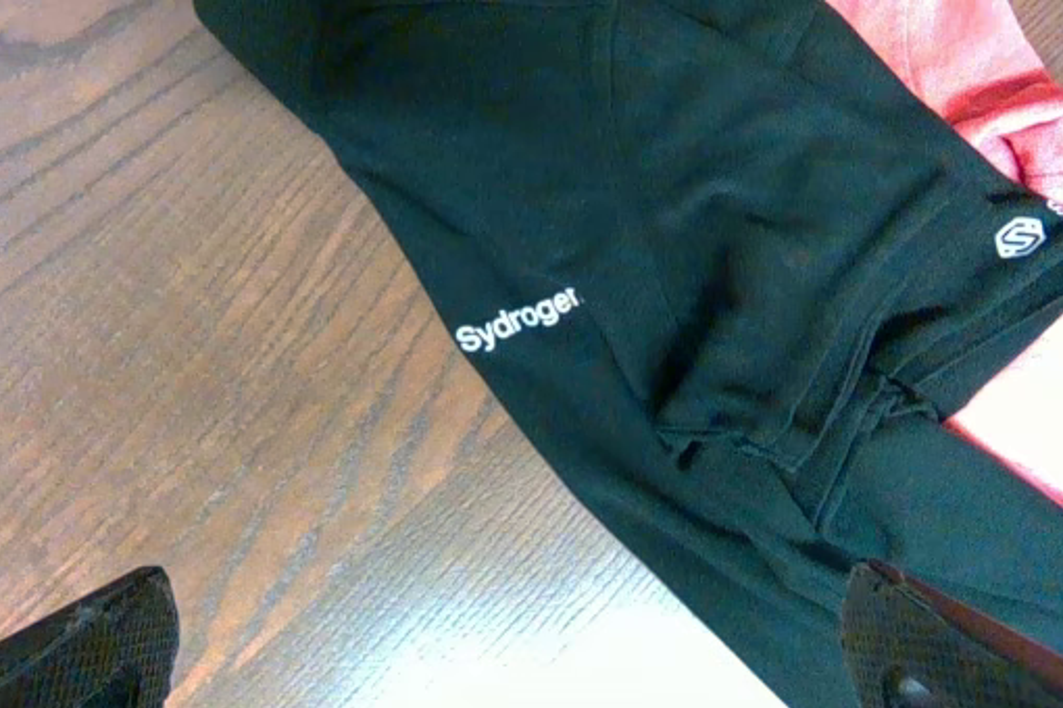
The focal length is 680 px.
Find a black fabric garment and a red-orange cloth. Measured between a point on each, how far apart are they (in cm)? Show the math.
Black fabric garment: pixel (743, 271), depth ~ 29.0 cm
Red-orange cloth: pixel (1053, 134), depth ~ 28.8 cm
Offset across the image ~ 14.6 cm
Depth offset = 29.0 - 28.8 = 0.2 cm
Total distance = sqrt(offset across the image**2 + depth offset**2) = sqrt(14.6**2 + 0.2**2) = 14.6 cm
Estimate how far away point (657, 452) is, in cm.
30.1
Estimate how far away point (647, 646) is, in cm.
31.2
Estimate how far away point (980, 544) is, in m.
0.288
